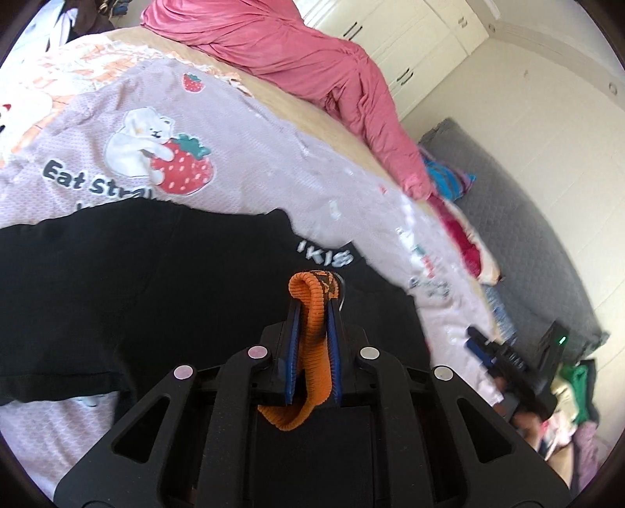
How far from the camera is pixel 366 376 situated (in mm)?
63

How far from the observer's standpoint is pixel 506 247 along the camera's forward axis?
3.669 ft

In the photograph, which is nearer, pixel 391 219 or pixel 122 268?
pixel 122 268

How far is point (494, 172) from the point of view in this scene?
1.318m

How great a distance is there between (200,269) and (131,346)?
8.6 centimetres

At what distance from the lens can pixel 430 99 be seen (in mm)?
2187

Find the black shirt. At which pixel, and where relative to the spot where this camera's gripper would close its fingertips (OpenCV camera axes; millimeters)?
(137, 281), offset (-122, -12, 4)

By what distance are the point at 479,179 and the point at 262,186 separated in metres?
1.718

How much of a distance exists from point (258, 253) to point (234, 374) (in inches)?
7.04

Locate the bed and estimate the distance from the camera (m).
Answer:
(254,156), 0.346 m

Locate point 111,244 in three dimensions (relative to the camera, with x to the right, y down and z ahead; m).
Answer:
(-0.147, -0.003, 0.132)

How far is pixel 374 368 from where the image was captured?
0.206 ft

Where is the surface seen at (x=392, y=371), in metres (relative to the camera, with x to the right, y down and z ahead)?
(0.023, 0.035, 0.061)

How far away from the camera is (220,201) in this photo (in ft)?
0.845

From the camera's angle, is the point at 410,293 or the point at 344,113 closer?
the point at 410,293

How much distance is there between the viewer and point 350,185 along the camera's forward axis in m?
0.540

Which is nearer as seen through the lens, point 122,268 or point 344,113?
point 122,268

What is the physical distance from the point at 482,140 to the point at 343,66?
1.629m

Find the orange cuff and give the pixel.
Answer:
(311,289)

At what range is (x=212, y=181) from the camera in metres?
0.266
